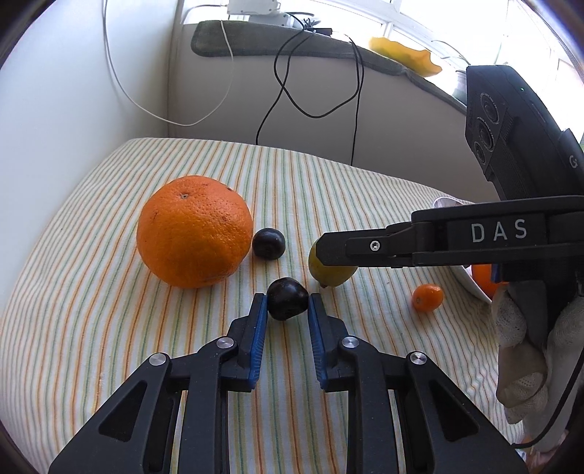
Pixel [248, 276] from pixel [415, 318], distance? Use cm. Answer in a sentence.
The actual distance between pixel [248, 276] and pixel [415, 318] is close to 13.3 centimetres.
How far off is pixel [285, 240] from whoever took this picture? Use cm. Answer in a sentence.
In camera coordinates, pixel [285, 240] has a depth of 17.7 centimetres.
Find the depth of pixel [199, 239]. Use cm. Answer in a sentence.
Relative to the camera, pixel [199, 239] sits at a depth of 10.4 centimetres.
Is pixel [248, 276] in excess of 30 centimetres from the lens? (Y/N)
N
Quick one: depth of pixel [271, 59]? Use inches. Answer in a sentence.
The camera is separated from pixel [271, 59] by 12.3 inches.
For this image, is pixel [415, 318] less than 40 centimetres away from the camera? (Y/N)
Y
